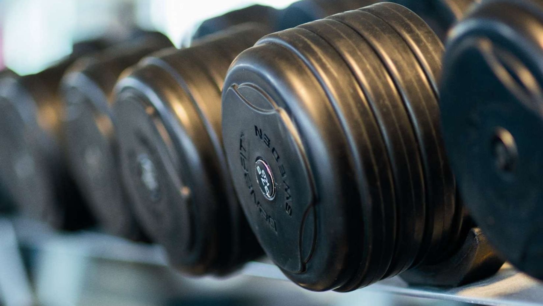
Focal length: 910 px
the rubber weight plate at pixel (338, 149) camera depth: 0.677 meters
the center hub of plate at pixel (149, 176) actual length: 0.047 meters
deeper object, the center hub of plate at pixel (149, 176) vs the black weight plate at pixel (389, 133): the center hub of plate
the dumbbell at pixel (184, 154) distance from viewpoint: 0.837 meters
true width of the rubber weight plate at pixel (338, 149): 0.204 meters
